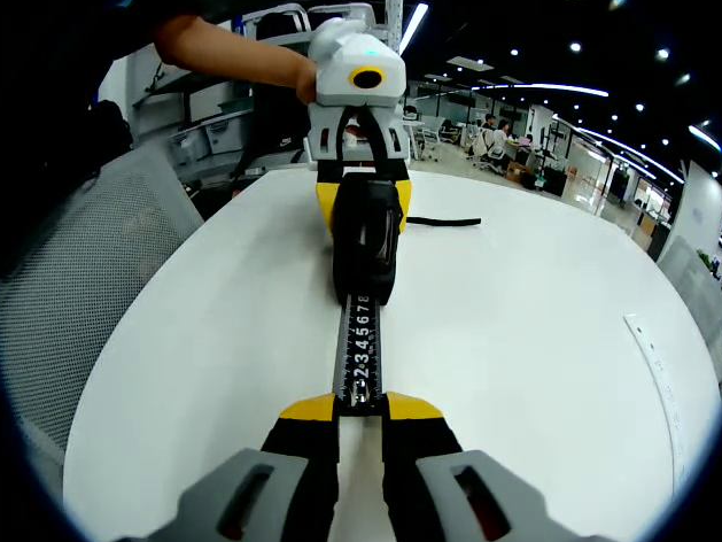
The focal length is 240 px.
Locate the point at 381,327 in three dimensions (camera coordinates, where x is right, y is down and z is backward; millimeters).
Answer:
(14, 39, -165)

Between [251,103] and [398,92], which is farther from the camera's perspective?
[251,103]

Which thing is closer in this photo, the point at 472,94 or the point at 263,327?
the point at 263,327

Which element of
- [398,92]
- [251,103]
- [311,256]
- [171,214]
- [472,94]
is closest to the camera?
[398,92]

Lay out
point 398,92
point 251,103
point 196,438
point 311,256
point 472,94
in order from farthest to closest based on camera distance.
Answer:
point 472,94 → point 251,103 → point 311,256 → point 398,92 → point 196,438

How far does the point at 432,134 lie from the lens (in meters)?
3.808

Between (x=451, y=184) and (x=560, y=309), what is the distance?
0.347 metres

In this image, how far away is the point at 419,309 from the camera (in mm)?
180

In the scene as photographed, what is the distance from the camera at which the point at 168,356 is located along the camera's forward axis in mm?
130

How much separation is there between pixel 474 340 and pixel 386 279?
78mm

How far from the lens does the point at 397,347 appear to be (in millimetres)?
153

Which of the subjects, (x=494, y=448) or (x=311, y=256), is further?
(x=311, y=256)

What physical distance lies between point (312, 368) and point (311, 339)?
0.88 inches

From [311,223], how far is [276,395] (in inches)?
8.28

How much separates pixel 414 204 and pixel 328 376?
0.280m

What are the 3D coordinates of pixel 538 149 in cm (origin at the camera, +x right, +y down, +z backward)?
(362.8, -255.1, -353.5)

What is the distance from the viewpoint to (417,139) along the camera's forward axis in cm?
391.1

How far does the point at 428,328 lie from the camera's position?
165 millimetres

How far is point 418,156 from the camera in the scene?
4021mm

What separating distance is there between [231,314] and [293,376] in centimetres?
7.6

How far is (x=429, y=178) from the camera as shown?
47.0 cm

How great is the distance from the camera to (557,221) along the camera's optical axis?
1.223 ft

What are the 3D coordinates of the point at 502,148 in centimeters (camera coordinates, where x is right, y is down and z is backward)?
(268.3, -238.4, -366.0)
